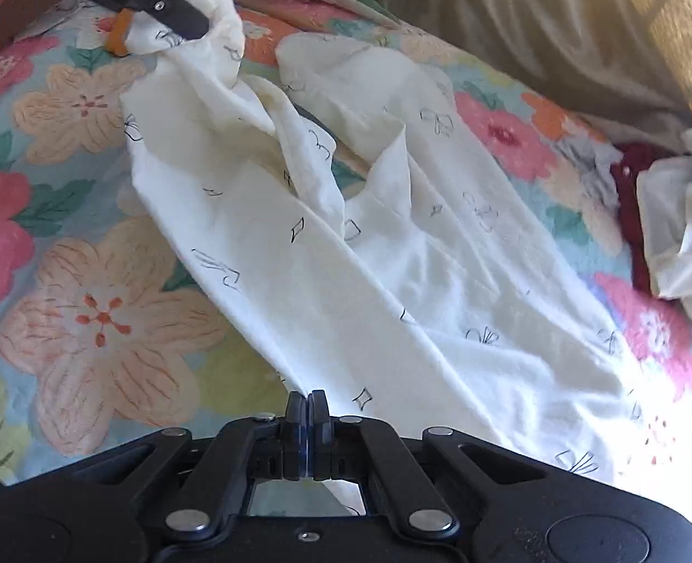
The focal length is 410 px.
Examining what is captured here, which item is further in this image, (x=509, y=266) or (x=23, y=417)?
(x=509, y=266)

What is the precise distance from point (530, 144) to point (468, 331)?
0.331 m

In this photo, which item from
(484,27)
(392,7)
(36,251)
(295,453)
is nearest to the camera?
(295,453)

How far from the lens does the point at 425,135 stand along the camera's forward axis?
371mm

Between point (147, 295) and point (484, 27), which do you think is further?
point (484, 27)

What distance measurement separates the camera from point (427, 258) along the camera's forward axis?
0.280m

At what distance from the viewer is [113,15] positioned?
1.274 ft

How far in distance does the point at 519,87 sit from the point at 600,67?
23.0 cm

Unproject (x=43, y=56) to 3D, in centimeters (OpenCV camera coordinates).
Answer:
(-31.6, -25.3, 30.3)

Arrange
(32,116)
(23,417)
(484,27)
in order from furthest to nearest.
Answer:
(484,27)
(32,116)
(23,417)

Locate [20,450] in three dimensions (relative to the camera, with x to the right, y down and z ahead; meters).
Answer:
(-0.177, 0.091, 0.158)

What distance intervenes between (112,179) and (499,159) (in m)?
0.381

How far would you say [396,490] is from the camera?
0.209 ft

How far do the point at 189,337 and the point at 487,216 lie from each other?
0.840ft

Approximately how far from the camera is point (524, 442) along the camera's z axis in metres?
0.209

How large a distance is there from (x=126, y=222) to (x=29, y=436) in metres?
0.153

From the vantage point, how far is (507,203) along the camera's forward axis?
344mm

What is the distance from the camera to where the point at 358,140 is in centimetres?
33.5

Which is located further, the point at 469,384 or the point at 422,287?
the point at 422,287

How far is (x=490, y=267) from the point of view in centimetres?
28.5

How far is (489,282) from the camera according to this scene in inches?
10.86

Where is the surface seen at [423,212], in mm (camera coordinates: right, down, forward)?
(58, -51, 300)

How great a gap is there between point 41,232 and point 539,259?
1.241ft
